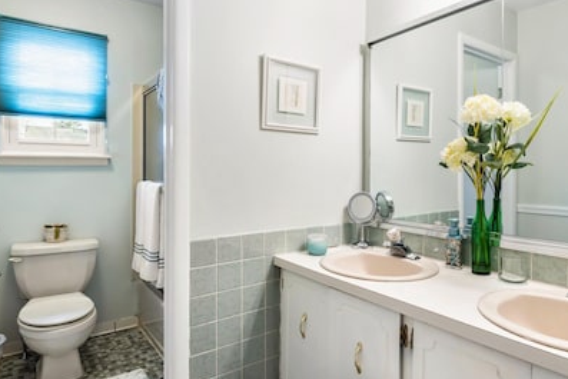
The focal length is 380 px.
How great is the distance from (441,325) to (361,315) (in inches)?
13.2

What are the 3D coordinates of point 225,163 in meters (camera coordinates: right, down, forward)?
(-0.24, -0.11, 1.59)

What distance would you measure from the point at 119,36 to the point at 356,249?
236 centimetres

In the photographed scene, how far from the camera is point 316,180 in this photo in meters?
1.86

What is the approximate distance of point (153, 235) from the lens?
223 centimetres

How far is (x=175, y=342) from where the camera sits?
1506 millimetres

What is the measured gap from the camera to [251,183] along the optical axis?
166cm

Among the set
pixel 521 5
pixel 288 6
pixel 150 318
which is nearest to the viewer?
pixel 521 5

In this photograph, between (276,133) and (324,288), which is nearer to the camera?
(324,288)

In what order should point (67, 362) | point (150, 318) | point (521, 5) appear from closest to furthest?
point (521, 5), point (67, 362), point (150, 318)

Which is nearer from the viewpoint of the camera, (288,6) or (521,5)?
(521,5)

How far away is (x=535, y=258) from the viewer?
4.22 ft

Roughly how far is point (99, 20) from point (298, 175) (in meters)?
2.06

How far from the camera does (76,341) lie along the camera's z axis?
2.21 meters

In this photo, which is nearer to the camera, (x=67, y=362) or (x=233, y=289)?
(x=233, y=289)

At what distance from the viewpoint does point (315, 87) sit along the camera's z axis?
5.99ft

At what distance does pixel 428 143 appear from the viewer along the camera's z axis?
1.74m

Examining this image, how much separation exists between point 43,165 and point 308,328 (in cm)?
216

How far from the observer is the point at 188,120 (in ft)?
4.90

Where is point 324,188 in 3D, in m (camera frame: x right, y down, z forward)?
(0.21, -0.01, 1.89)

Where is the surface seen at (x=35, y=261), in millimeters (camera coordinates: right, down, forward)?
(-1552, 448, 2515)

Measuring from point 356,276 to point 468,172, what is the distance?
0.61 metres

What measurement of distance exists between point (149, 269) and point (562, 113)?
7.06 ft
